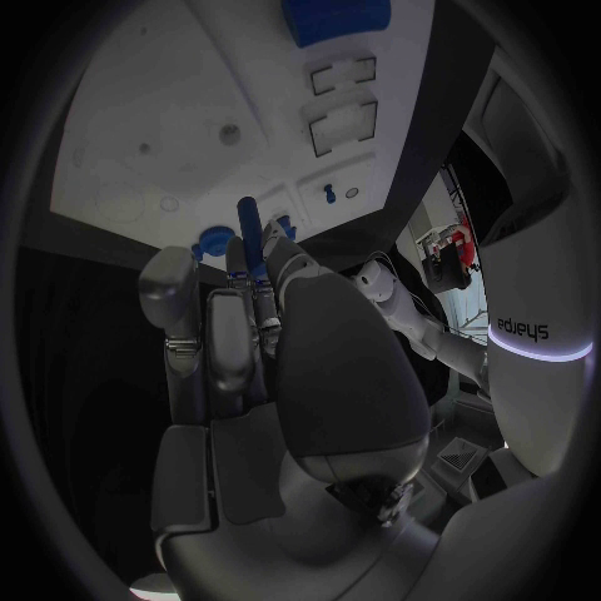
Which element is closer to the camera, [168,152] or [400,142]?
[168,152]

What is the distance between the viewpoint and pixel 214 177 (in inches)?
5.64

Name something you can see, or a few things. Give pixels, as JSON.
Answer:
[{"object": "peg", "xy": [249, 229]}]

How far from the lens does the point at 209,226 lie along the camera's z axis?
0.720 ft

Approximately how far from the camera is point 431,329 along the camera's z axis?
0.466 metres

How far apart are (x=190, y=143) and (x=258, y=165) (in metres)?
0.077

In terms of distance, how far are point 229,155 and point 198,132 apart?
3.7cm

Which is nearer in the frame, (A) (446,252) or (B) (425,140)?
(B) (425,140)

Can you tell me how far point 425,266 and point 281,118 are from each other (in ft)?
6.792

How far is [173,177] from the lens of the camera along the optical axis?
0.120 m

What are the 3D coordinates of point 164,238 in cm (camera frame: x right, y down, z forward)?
(-19.2, -7.2, 19.7)

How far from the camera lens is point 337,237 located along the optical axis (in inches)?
15.98

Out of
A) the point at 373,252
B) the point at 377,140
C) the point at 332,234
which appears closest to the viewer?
the point at 377,140

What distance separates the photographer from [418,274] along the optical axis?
1312 mm

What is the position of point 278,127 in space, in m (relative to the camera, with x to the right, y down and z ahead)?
(-0.017, -0.130, 0.127)

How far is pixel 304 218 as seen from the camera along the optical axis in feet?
0.931

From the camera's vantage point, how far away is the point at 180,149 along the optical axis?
0.099 m

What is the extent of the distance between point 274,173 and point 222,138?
0.080 metres
